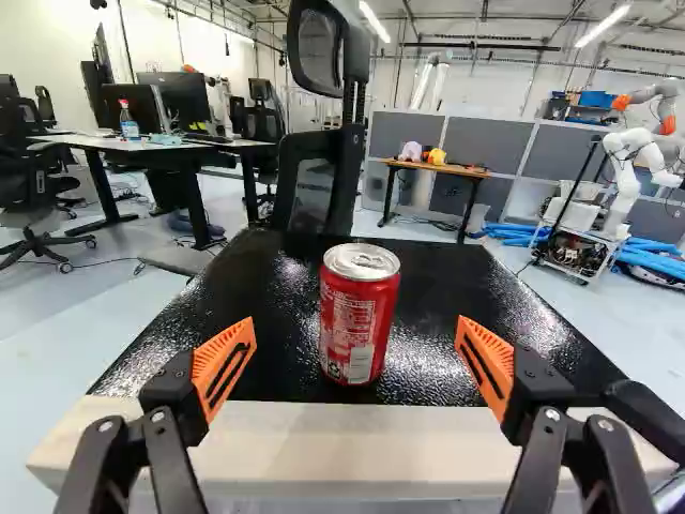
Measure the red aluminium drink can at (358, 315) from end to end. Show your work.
True span ≈ 11.6 cm
Edges: (358, 386), (360, 243)
Apparent span = √((360 − 358)² + (386 − 243)²) = 143 px
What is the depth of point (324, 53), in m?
0.601
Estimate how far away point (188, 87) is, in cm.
180.2
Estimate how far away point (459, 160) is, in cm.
278.4
